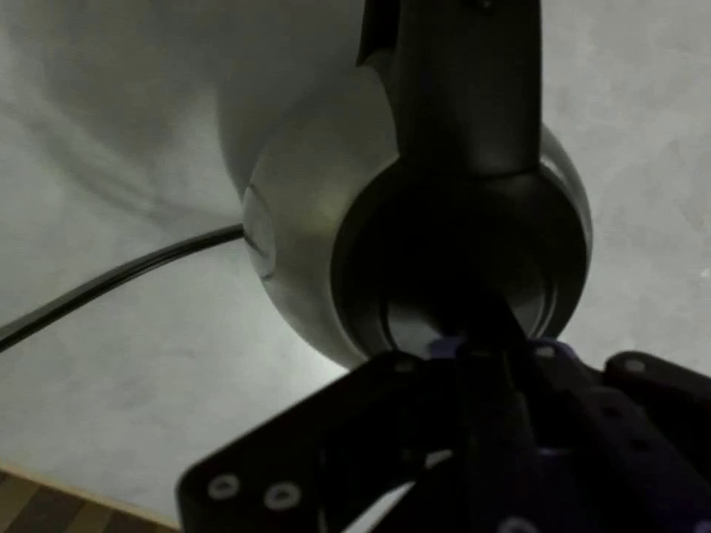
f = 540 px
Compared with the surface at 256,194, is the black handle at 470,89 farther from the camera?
No.
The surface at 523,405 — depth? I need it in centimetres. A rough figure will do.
10 cm.
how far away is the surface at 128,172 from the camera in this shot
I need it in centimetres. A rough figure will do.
37 cm.
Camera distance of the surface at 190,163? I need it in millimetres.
371 mm.
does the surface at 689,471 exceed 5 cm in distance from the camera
Yes.
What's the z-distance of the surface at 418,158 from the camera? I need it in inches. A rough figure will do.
6 in.
